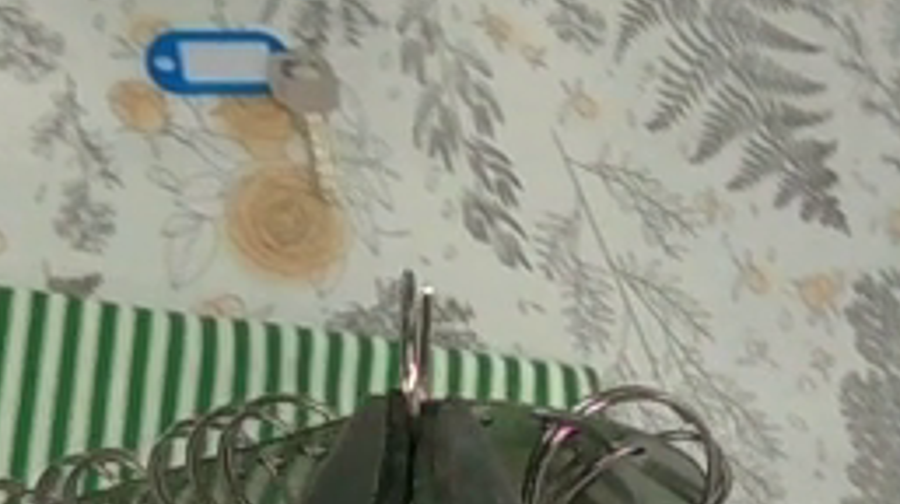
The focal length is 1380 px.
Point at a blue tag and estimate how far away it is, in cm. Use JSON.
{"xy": [190, 61], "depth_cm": 44.1}
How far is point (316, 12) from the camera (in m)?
0.469
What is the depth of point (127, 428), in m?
0.382
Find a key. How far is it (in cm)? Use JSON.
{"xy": [309, 89], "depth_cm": 45.4}
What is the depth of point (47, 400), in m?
0.377
